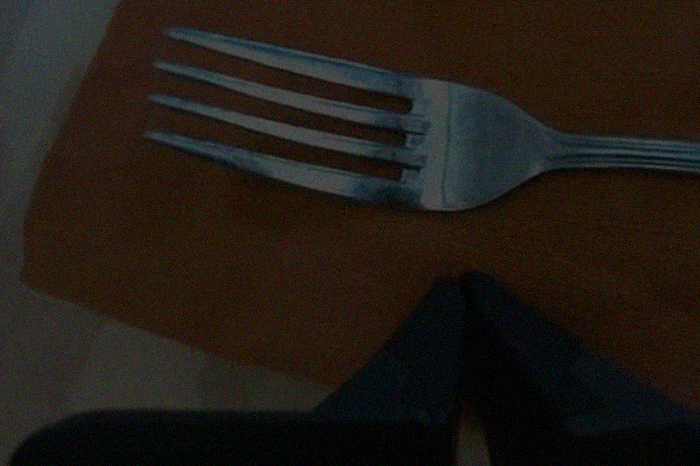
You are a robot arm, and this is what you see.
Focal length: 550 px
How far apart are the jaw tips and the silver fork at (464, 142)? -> 3.3 centimetres.
